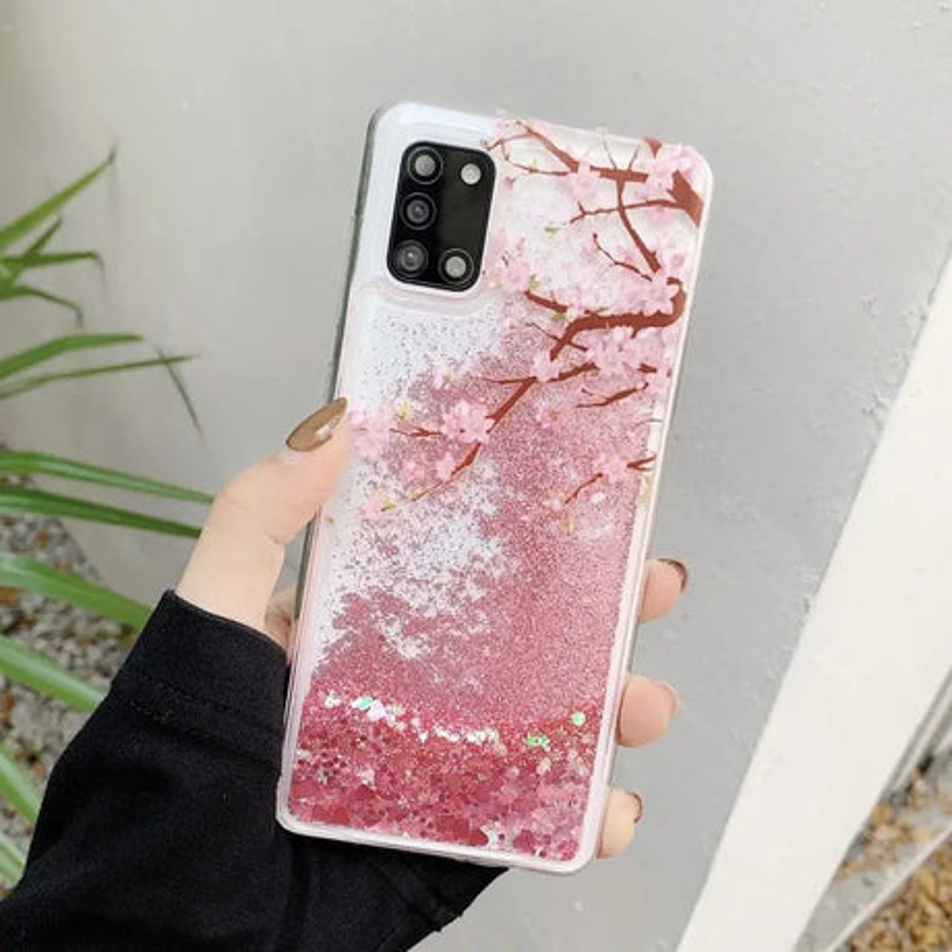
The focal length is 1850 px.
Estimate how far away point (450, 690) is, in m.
0.425
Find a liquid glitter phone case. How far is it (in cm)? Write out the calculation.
Position in the image: (489, 489)
Opposite edges: (427, 849), (551, 129)
Apparent span = √((551 - 427)² + (849 - 129)²) = 731 px
Actual span ≈ 16.4 cm
Depth = focal length · actual span / apparent span = 1850 · 16.4 / 731 = 41.5 cm
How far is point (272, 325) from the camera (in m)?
0.571
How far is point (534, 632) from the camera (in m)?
0.424
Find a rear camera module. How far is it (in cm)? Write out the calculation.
Position in the image: (439, 216)
Opposite edges: (431, 286), (450, 143)
Apparent span = √((450 - 431)² + (286 - 143)²) = 144 px
Actual span ≈ 3.1 cm
Depth = focal length · actual span / apparent span = 1850 · 3.1 / 144 = 39.8 cm
